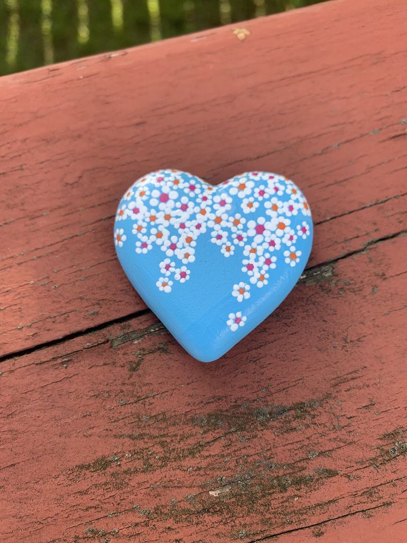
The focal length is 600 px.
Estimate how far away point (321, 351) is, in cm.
22.4
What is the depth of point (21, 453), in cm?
22.0
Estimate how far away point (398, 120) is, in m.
0.23
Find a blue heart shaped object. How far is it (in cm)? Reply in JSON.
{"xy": [212, 252], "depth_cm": 21.1}
